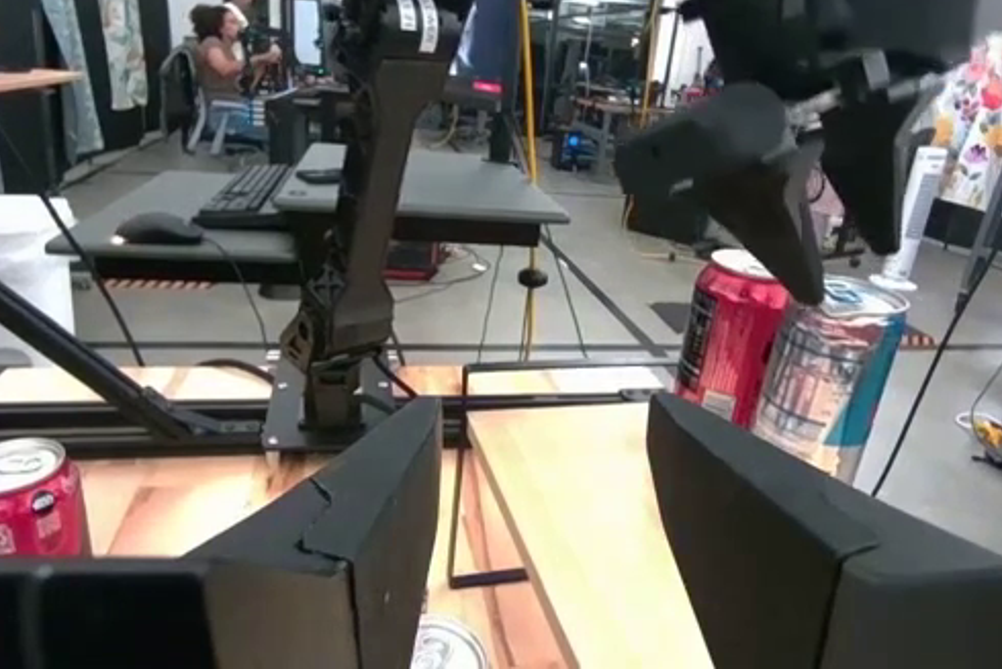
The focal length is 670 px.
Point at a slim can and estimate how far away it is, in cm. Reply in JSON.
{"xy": [837, 338], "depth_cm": 30.3}
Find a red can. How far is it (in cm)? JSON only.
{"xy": [15, 506], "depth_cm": 36.7}
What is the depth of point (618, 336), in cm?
300.8
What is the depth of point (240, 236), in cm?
103.6
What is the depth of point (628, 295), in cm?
353.4
